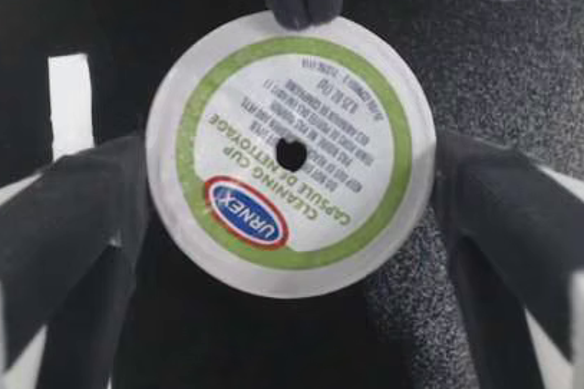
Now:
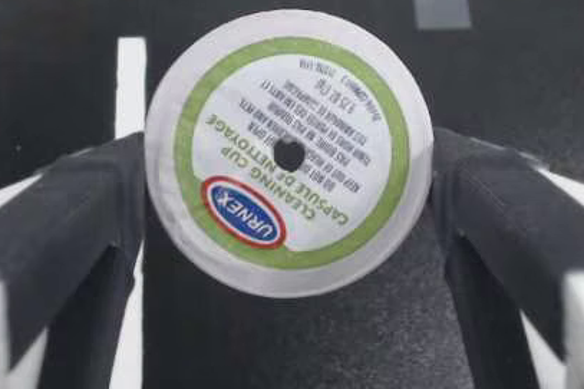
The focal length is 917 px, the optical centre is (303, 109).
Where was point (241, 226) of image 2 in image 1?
moved
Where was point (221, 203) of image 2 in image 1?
moved
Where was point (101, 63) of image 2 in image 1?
[16, 100]
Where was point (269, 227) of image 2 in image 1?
moved
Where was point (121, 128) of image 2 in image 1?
hidden
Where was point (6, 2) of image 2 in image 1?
out of view
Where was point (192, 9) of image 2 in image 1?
out of view
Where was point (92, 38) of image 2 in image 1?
out of view
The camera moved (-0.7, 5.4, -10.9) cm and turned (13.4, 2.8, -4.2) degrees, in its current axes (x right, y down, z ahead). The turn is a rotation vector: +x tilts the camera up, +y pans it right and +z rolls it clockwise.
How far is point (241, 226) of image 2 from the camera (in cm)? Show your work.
Match in image 1: it moved, so can't triangulate
Depth by eye ~ 12.3 cm
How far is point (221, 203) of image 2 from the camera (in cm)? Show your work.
Match in image 1: it moved, so can't triangulate
Depth by eye ~ 12.3 cm
